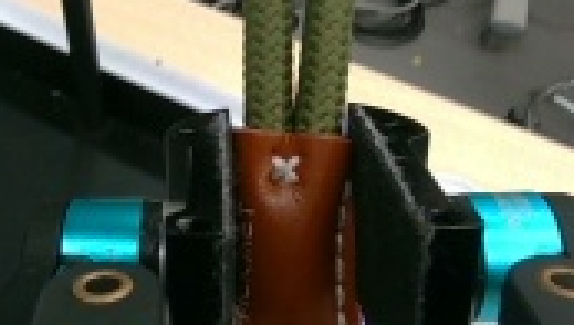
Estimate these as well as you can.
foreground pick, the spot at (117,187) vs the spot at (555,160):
the spot at (117,187)
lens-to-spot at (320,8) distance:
9.0 cm
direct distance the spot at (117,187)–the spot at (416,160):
24.9 cm
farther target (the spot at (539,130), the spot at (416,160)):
the spot at (539,130)
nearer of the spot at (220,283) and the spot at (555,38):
the spot at (220,283)
